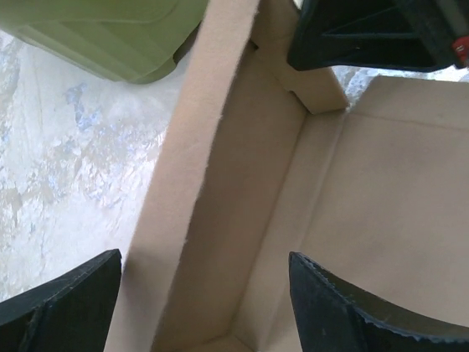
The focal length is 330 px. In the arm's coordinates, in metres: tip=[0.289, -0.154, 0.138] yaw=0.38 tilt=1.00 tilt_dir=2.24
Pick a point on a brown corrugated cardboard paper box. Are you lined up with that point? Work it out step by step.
Brown corrugated cardboard paper box: pixel (265, 175)
Spot straight below the gripper: (264, 249)
Error right in the picture ≈ 0.009 m
Error up in the picture ≈ 0.050 m
Picture right, in the arm's axes = (cos(yaw), sin(yaw)) = (cos(0.38), sin(0.38)) = (0.929, 0.371)
Picture up, in the arm's axes = (-sin(yaw), cos(yaw)) = (-0.371, 0.929)
Move = error right * picture right + error up * picture up = 0.009 * (0.929, 0.371) + 0.050 * (-0.371, 0.929) = (-0.010, 0.050) m
Goal = tip + move = (0.289, -0.154) + (-0.010, 0.050) = (0.279, -0.104) m
Distance to move = sqrt((-0.010)^2 + 0.050^2) = 0.051 m
Lined up (within 0.02 m)? 0.051 >= 0.02, so no
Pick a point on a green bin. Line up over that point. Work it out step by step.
Green bin: pixel (120, 39)
Spot straight below the gripper: (264, 249)
Error right in the picture ≈ -0.085 m
Error up in the picture ≈ 0.147 m
Picture right, in the arm's axes = (cos(yaw), sin(yaw)) = (cos(0.38), sin(0.38)) = (0.929, 0.371)
Picture up, in the arm's axes = (-sin(yaw), cos(yaw)) = (-0.371, 0.929)
Move = error right * picture right + error up * picture up = -0.085 * (0.929, 0.371) + 0.147 * (-0.371, 0.929) = (-0.134, 0.105) m
Goal = tip + move = (0.289, -0.154) + (-0.134, 0.105) = (0.155, -0.049) m
Distance to move = sqrt((-0.134)^2 + 0.105^2) = 0.170 m
Lined up before moving (within 0.02 m)? 0.170 >= 0.02, so no
